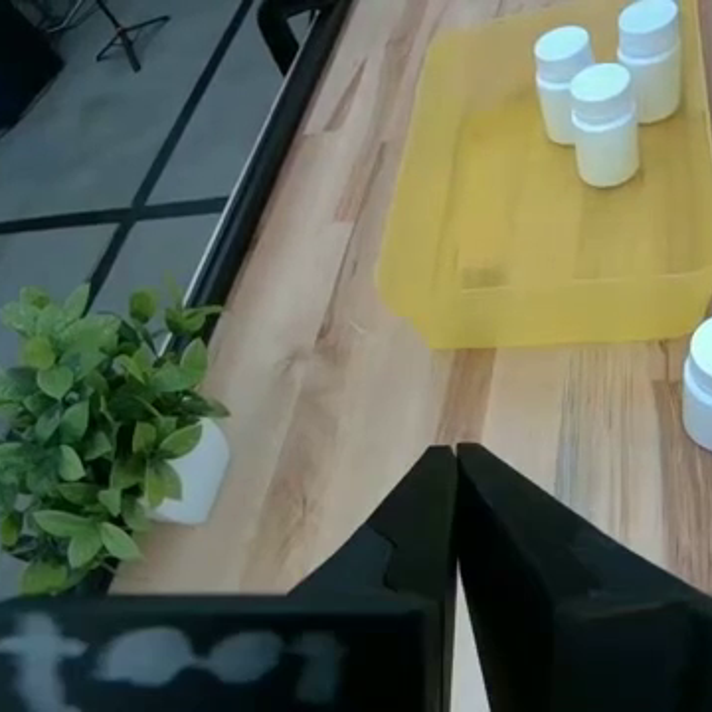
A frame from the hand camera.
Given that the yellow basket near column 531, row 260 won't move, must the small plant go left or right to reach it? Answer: right
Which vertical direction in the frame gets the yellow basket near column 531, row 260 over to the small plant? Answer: down
